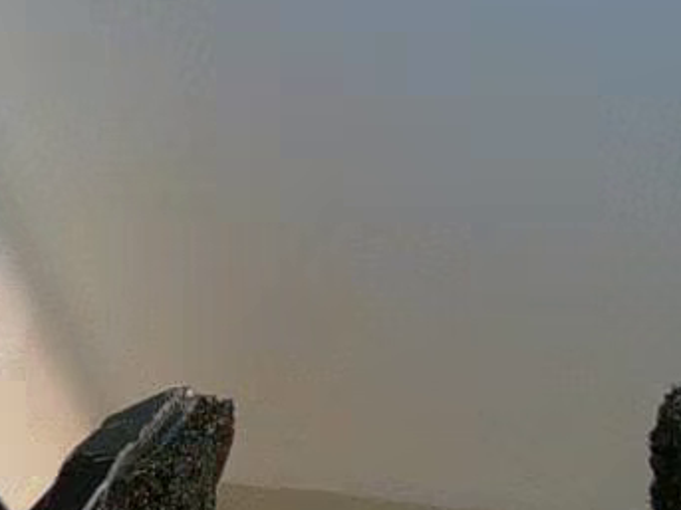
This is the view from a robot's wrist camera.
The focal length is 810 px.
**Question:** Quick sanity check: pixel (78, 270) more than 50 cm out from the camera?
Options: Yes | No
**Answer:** Yes

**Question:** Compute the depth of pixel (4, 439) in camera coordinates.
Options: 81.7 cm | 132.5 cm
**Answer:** 81.7 cm

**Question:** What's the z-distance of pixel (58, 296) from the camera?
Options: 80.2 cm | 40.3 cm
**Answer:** 80.2 cm

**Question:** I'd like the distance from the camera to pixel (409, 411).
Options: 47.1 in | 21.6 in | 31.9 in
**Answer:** 31.9 in

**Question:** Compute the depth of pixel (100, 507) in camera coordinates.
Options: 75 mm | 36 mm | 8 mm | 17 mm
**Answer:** 75 mm

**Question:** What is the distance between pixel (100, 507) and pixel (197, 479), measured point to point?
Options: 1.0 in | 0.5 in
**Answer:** 1.0 in

